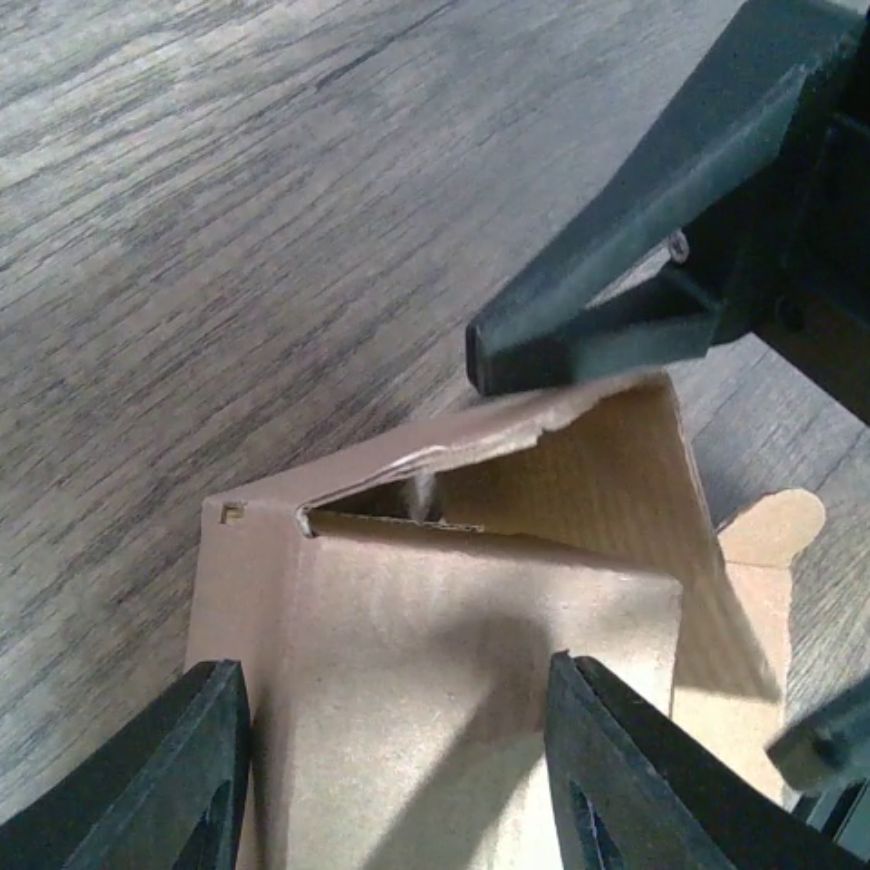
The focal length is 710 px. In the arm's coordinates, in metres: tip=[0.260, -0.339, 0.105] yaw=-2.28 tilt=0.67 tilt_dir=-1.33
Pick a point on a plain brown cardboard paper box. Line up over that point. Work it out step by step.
Plain brown cardboard paper box: pixel (392, 638)
Spot straight below the gripper: (397, 699)
Gap right in the image ≈ -0.004 m
Gap up in the image ≈ 0.010 m
Image right, in the arm's axes = (cos(yaw), sin(yaw)) = (cos(-2.28), sin(-2.28)) = (-0.651, -0.759)
Image up, in the arm's axes = (-sin(yaw), cos(yaw)) = (0.759, -0.651)
Move = gap right * image right + gap up * image up = -0.004 * (-0.651, -0.759) + 0.010 * (0.759, -0.651) = (0.010, -0.003) m
Goal = tip + move = (0.260, -0.339) + (0.010, -0.003) = (0.270, -0.342) m
Length of the move = sqrt(0.010^2 + (-0.003)^2) = 0.010 m
Lined up to begin with (within 0.02 m)? 0.010 < 0.02, so yes
